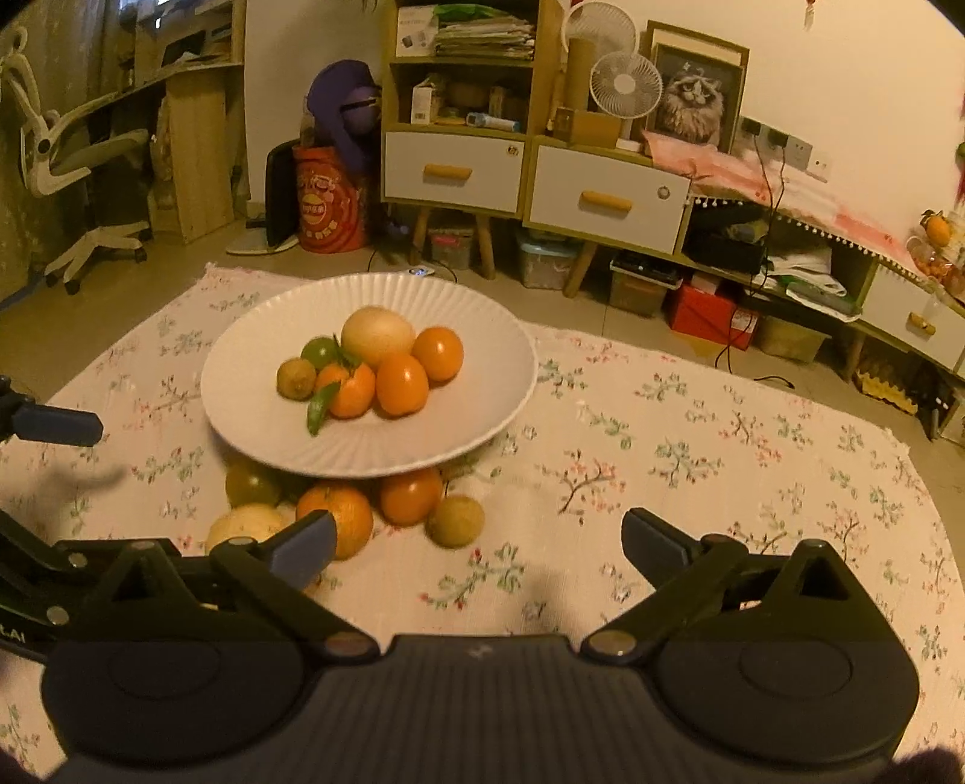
Q: Depth-wise, which is further back, the white fluted plate or the small brown fruit at (456,521)?
A: The white fluted plate
Q: Wider than 6 cm? I mean the small brown fruit at (456,521). Reply YES or NO.
A: NO
Q: How much is the distance from the green-brown fruit at (250,482) to the small brown fruit at (456,521), in cm?
A: 11.0 cm
